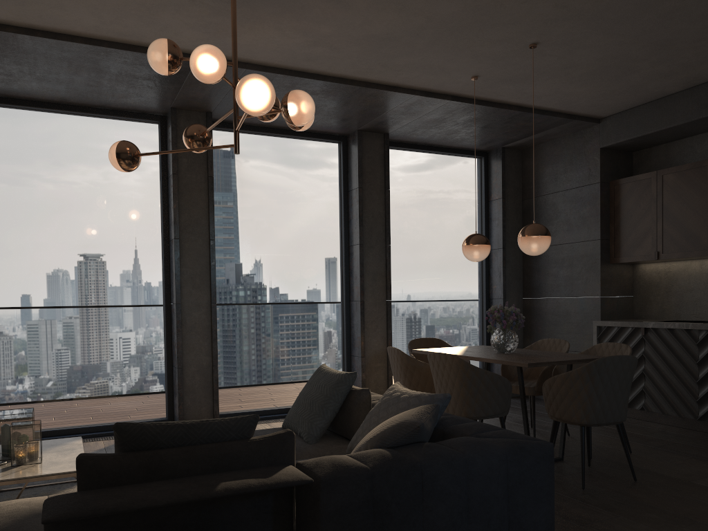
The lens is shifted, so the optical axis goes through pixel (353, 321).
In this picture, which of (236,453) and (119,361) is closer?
(236,453)

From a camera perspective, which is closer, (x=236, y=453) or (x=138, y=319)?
(x=236, y=453)

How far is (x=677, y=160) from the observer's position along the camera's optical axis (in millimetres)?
6116

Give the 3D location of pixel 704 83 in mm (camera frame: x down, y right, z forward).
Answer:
(-2081, 3060, 5334)

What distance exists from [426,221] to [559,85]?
7.38 ft

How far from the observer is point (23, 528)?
2234 mm

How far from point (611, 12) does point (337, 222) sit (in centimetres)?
341

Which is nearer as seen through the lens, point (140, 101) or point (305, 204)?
point (140, 101)

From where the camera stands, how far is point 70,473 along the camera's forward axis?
3.23m

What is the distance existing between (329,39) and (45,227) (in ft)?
9.98

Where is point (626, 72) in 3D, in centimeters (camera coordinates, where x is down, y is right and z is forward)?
(-206, 225, 505)

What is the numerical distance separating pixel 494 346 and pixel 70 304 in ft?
12.4

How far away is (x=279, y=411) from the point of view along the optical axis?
6.40 metres

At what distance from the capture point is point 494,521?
246 cm

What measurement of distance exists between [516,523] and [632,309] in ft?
15.9

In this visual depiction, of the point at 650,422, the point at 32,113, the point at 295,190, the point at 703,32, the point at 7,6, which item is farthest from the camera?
the point at 295,190

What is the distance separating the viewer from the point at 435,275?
23.8 ft

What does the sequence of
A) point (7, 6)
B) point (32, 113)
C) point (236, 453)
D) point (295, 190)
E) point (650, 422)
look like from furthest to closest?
point (295, 190) > point (650, 422) > point (32, 113) > point (7, 6) > point (236, 453)

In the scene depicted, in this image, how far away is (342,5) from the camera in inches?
151

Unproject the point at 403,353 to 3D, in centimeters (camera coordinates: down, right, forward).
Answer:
(24, 37, 462)

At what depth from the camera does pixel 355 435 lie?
3269mm

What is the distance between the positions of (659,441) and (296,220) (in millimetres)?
4012

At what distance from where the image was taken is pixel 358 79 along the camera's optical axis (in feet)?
16.8
